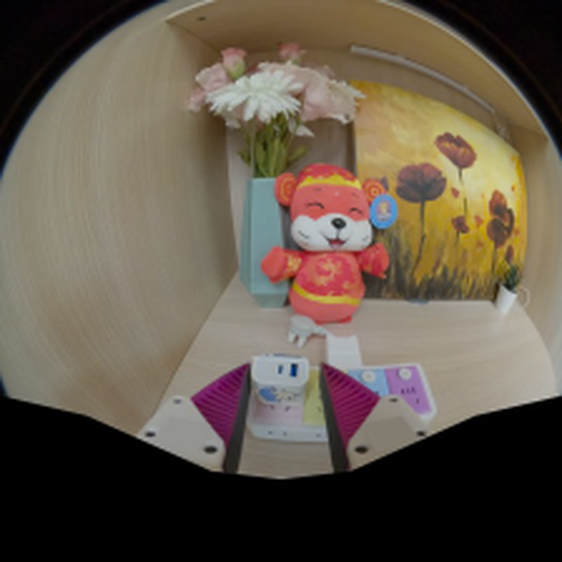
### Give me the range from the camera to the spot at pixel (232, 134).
0.353 m

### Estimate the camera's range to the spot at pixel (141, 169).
0.168 m

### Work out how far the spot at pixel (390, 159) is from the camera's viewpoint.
0.279 m

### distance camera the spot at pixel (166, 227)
0.231 m

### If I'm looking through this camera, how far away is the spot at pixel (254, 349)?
0.286 m

